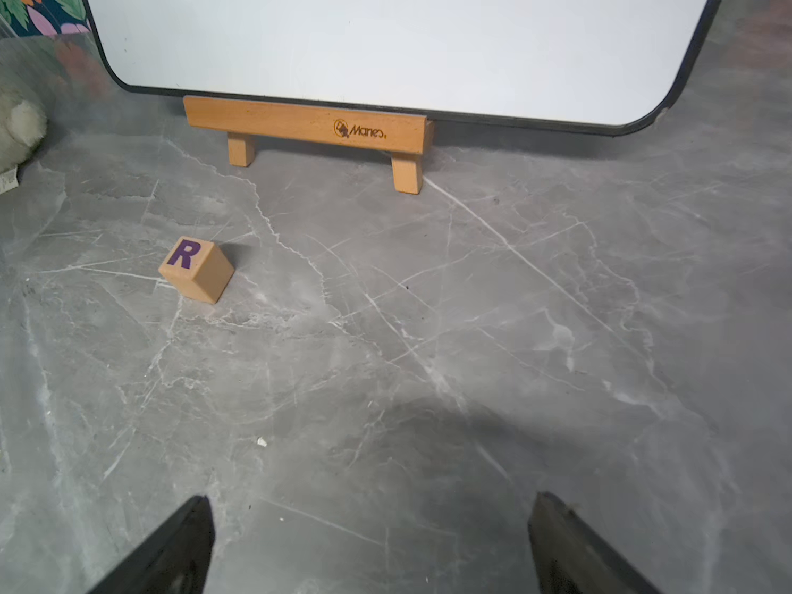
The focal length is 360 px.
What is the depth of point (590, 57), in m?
0.188
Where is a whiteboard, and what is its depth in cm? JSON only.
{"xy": [584, 65], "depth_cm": 19.1}
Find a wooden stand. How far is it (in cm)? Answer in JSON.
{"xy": [396, 134], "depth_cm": 22.3}
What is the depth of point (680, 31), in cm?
17.1
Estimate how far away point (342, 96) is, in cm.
24.4
